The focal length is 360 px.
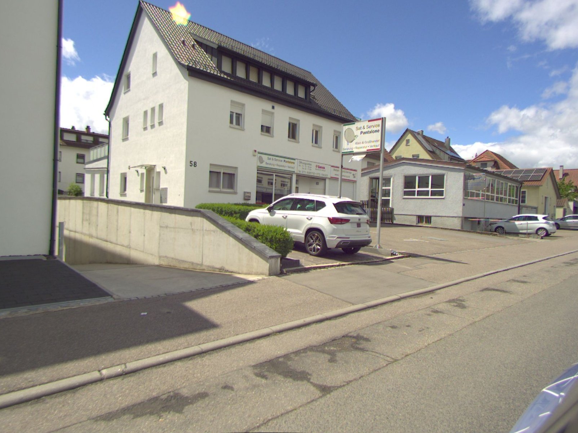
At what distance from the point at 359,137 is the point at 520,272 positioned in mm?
5804

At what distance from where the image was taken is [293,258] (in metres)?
8.92

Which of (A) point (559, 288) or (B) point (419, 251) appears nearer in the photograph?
(A) point (559, 288)

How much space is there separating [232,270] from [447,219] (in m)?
22.8

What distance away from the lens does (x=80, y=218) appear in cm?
1810

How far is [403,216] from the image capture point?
29.5 meters

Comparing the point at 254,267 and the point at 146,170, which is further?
the point at 146,170

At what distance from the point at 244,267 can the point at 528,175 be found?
140 ft

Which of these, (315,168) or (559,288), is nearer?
(559,288)

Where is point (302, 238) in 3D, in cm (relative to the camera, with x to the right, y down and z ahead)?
(36, 59, 1010)

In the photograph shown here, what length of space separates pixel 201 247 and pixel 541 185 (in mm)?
41693

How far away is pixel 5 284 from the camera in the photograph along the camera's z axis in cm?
559

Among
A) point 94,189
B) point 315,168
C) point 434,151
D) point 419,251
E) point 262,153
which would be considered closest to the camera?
point 419,251

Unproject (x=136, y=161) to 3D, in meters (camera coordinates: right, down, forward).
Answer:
(-9.14, -3.17, 20.81)

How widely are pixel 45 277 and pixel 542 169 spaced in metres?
47.8

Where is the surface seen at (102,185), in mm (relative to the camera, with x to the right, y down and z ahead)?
(-14303, -2314, 26643)

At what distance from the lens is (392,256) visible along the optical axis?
1057cm

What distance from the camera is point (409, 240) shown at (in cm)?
1516

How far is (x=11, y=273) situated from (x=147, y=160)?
1408 cm

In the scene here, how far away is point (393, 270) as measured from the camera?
8622 millimetres

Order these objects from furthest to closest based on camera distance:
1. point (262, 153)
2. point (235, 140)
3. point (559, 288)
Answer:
point (262, 153) > point (235, 140) > point (559, 288)

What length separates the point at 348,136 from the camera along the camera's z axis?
40.3 feet

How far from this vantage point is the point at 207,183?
57.0 feet
